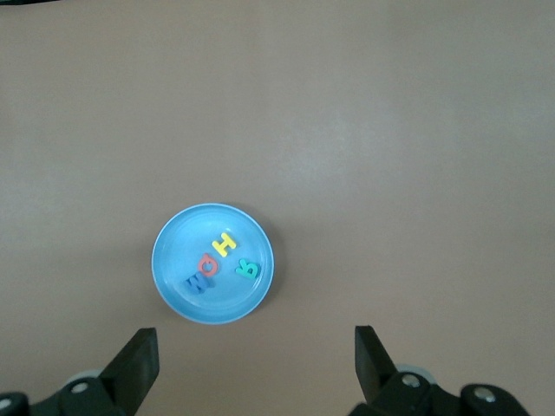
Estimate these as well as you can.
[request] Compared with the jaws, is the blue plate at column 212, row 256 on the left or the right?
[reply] left
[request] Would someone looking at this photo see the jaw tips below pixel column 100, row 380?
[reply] no
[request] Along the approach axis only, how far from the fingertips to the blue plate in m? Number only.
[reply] 0.389
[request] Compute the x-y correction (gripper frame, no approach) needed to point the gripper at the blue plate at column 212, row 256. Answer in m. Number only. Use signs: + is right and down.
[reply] -0.095, 0.063
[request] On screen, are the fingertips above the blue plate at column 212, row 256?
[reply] no
